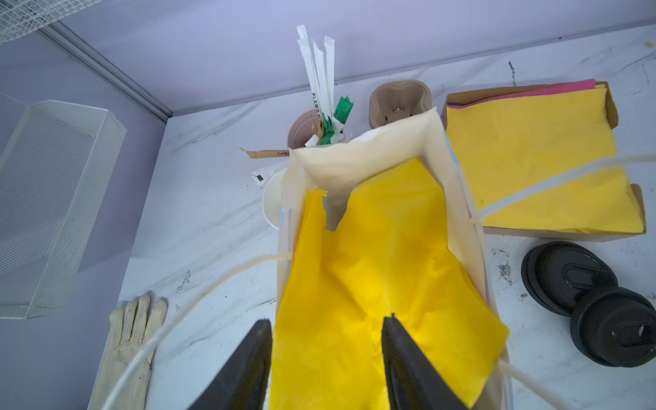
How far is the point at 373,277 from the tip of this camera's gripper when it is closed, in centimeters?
8.2

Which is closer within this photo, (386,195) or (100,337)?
(386,195)

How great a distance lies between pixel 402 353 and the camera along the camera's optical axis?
72 mm

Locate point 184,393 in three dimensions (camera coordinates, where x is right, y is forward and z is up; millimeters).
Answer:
(-249, 411, -327)

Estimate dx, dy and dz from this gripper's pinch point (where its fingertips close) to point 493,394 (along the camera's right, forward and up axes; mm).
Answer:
(87, 23, -43)

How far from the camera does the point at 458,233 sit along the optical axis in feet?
0.497

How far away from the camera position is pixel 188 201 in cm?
54.6

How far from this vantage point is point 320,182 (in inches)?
7.95

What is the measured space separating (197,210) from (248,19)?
0.386 meters

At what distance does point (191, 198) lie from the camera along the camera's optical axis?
0.547 m

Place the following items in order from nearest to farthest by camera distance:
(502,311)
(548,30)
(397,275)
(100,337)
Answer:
1. (397,275)
2. (502,311)
3. (548,30)
4. (100,337)

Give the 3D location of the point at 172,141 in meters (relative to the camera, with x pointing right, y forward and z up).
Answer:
(-0.412, 0.627, 0.146)

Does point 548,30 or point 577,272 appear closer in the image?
point 577,272

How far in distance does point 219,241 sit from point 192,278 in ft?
0.293

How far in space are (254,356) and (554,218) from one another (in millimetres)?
385

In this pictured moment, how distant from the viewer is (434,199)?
0.170 metres

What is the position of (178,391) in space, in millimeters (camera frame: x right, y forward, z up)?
(-263, 416, -327)

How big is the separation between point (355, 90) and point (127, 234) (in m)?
0.638

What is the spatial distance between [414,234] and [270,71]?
0.515 metres

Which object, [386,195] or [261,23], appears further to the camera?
[261,23]

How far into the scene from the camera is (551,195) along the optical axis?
0.304 metres

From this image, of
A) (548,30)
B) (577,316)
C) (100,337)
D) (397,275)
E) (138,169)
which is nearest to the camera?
(397,275)

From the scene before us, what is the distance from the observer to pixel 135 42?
1.627 feet

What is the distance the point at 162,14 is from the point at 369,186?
53.0cm

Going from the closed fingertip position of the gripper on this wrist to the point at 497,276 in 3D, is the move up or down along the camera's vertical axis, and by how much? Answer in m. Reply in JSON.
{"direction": "down", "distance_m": 0.057}

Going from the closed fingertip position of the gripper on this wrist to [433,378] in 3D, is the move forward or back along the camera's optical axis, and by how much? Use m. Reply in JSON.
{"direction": "back", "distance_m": 0.032}

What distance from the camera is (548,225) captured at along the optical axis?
0.960ft
